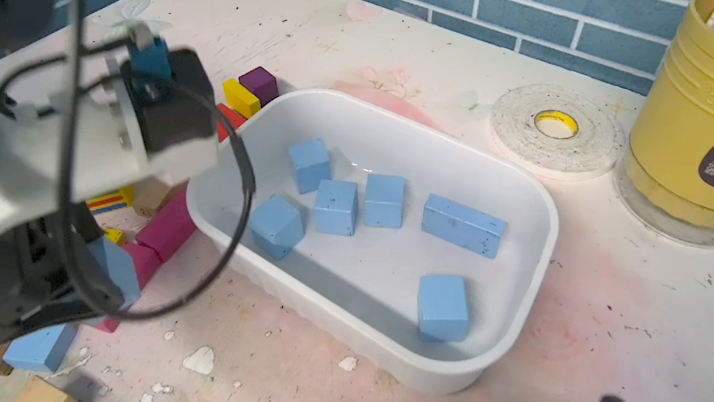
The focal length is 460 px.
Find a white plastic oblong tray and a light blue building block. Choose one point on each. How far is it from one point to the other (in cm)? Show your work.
White plastic oblong tray: pixel (348, 282), depth ≈ 35.5 cm
Light blue building block: pixel (452, 221), depth ≈ 36.1 cm
Gap across the image ≈ 9.2 cm
Depth gap = 36.1 - 35.5 = 0.6 cm
Distance = √(gap across the image² + depth gap²) = √(9.2² + 0.6²) = 9.2 cm
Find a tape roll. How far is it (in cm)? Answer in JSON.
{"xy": [539, 111], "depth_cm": 48.3}
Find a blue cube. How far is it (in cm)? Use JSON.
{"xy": [443, 304], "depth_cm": 30.7}
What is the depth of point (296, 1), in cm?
68.2
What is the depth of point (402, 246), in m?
0.375
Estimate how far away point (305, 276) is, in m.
0.358
